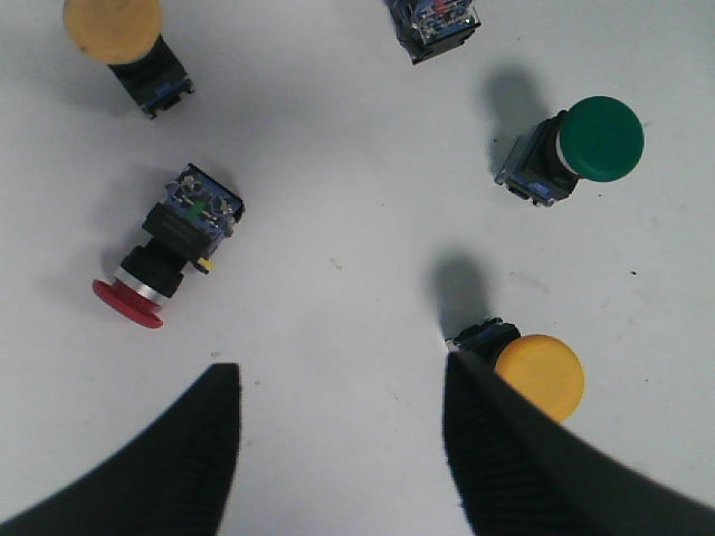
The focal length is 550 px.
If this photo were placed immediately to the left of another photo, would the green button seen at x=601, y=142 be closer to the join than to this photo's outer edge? yes
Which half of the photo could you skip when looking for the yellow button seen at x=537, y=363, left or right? left
